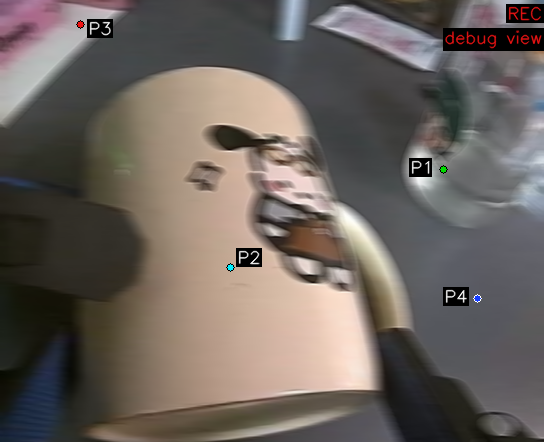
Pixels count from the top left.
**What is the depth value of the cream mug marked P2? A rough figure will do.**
4 inches.

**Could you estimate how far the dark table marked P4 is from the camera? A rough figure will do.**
7 inches.

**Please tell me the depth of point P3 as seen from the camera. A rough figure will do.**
10 inches.

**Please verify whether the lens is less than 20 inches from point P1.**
Yep.

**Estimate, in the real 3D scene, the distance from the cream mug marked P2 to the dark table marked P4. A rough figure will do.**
5 inches.

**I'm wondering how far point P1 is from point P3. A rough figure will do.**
10 inches.

